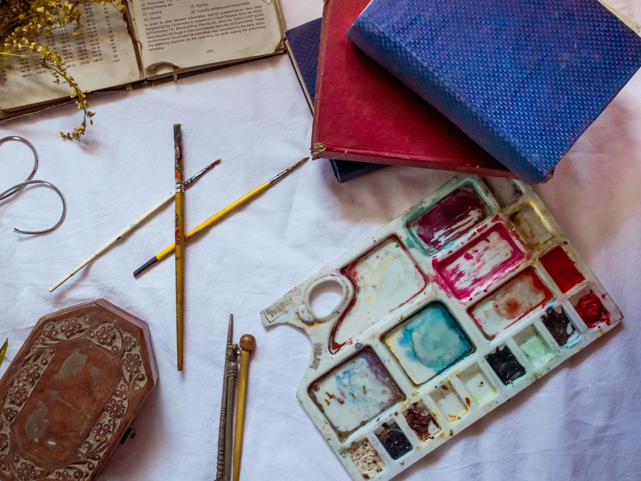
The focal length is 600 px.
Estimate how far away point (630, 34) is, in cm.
37.4
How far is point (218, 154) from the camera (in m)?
0.46
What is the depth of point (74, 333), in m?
0.42
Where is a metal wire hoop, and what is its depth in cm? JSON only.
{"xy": [19, 188], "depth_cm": 46.0}
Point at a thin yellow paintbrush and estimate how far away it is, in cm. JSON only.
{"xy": [180, 239], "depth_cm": 44.6}
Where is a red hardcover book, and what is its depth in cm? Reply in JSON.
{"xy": [379, 107], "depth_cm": 40.6}
